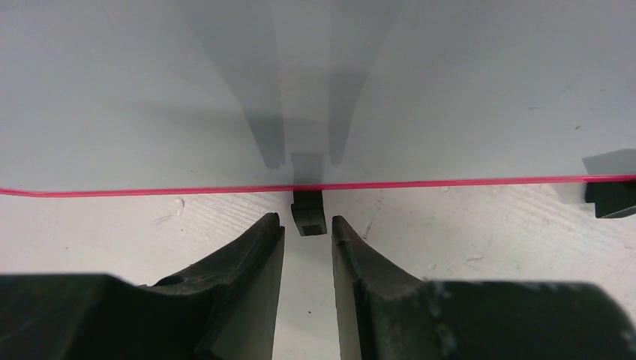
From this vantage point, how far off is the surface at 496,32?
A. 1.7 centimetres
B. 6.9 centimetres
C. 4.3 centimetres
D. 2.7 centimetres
B

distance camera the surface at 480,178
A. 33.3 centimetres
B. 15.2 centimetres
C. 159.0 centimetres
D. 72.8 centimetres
B

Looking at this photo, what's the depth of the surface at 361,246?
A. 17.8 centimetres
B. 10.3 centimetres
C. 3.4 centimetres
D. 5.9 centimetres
B

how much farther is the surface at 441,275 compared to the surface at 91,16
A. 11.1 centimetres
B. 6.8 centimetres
A

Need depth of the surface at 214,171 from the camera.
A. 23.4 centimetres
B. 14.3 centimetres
B

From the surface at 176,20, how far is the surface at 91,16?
1.6 centimetres

